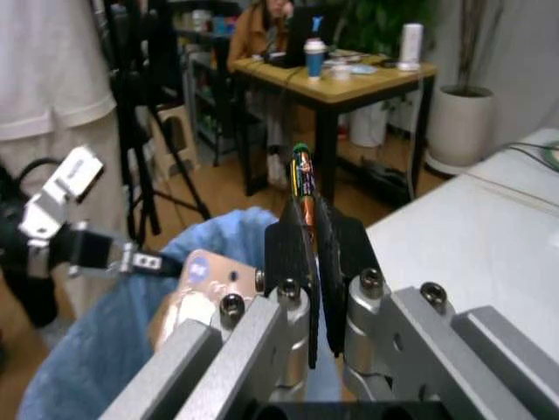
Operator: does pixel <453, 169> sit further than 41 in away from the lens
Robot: Yes.
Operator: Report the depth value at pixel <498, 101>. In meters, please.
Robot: ~2.14 m.
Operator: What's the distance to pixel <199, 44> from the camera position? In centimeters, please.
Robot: ~273 cm.
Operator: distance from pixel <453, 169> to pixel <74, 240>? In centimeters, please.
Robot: ~246 cm.
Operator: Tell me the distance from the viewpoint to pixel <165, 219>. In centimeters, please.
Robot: ~195 cm.
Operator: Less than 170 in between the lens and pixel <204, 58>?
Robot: Yes.
